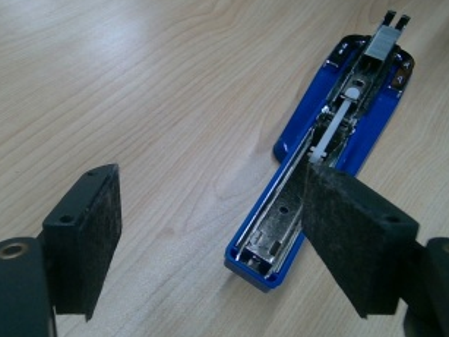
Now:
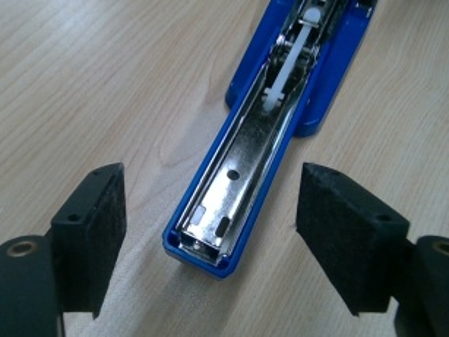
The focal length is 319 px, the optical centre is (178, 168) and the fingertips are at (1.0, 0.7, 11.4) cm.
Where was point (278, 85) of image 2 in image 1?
[322, 145]
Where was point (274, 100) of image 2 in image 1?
[318, 156]
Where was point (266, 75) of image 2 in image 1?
[313, 136]
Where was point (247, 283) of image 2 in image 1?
[282, 304]
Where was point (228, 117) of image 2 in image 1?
[281, 166]
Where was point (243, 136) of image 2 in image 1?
[292, 182]
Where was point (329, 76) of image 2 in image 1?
[363, 142]
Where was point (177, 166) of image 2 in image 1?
[229, 200]
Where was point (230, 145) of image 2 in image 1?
[282, 188]
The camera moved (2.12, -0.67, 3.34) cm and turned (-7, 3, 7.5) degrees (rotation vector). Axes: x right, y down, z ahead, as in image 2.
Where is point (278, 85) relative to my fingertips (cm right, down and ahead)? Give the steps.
In image 1: (322, 145)
Lens distortion: small
With the camera's turn undone = (322, 145) rotated by (7, -3, -7.5) degrees = (298, 89)
Shift in x = 298 − 278 = 20 px
Pixels from centre = 298 − 178 = 120 px
Depth = (focal length × move right − pixels from centre × move ahead) ÷ shift = (319 × 2.12 − 120 × 3.34) ÷ 20 = (676.28 − 400.8) ÷ 20 = 275.48 ÷ 20 = 13.8 cm
Right of the camera = (x − centre x) × depth ÷ focal length = (278 − 178) × 13.8 ÷ 319 = 4.3 cm
Down from the camera = (y − centre y) × depth ÷ focal length = (85 − 168) × 13.8 ÷ 319 = -3.6 cm
From the fingertips = (right, down, depth) − fingertips = (4.3, -3.6, 13.8) − (1.0, 0.7, 11.4) = (3.3, -4.3, 2.4) cm
Is that point where the fingertips would close? no
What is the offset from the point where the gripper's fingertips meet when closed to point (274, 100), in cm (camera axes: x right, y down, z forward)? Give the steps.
In image 1: (318, 156)
Lens distortion: small
With the camera's turn undone = (318, 156) rotated by (7, -3, -7.5) degrees = (295, 100)
Shift in x = 295 − 274 = 21 px
Pixels from centre = 295 − 178 = 117 px
Depth = (focal length × move right − pixels from centre × move ahead) ÷ shift = (319 × 2.12 − 117 × 3.34) ÷ 21 = (676.28 − 390.78) ÷ 21 = 285.5 ÷ 21 = 13.6 cm
Right of the camera = (x − centre x) × depth ÷ focal length = (274 − 178) × 13.6 ÷ 319 = 4.1 cm
Down from the camera = (y − centre y) × depth ÷ focal length = (100 − 168) × 13.6 ÷ 319 = -2.9 cm
From the fingertips = (right, down, depth) − fingertips = (4.1, -2.9, 13.6) − (1.0, 0.7, 11.4) = (3.1, -3.6, 2.2) cm
Is that point where the fingertips would close? no
